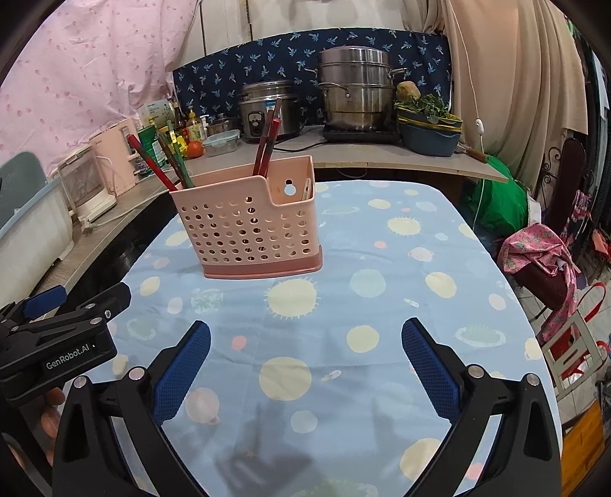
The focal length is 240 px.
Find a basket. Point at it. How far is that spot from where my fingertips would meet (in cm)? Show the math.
Where the fingertips would meet: at (309, 322), depth ≈ 12.9 cm
Basket: at (244, 223), depth ≈ 27.8 cm
Ahead = object depth - fingertip depth = 27.8 - 12.9 = 14.9 cm
Right of the fingertips ≈ -7.6 cm
Down from the fingertips ≈ -7.7 cm
Distance = √(ahead² + right² + down²) = √(14.9² + (-7.6)² + (-7.7)²) = 18.4 cm
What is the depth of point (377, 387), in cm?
19.4
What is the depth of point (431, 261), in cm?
31.4
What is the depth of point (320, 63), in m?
0.63
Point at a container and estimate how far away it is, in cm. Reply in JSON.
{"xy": [219, 143], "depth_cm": 77.8}
